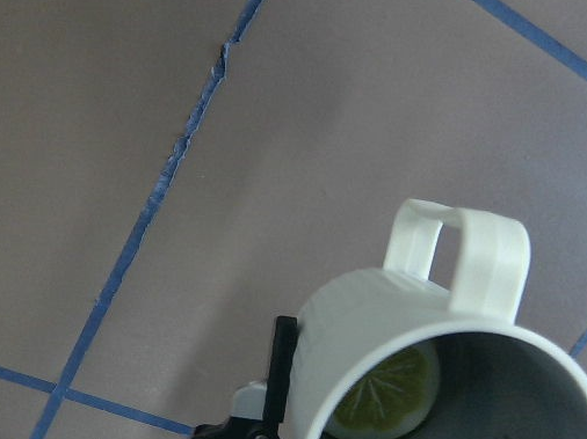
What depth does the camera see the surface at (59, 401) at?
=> 0.410m.
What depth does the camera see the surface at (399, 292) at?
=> 0.199m.
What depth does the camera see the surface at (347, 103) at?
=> 0.375m.
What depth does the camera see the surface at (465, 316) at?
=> 0.168m.
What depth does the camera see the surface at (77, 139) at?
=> 0.348m.
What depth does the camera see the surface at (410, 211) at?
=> 0.233m.
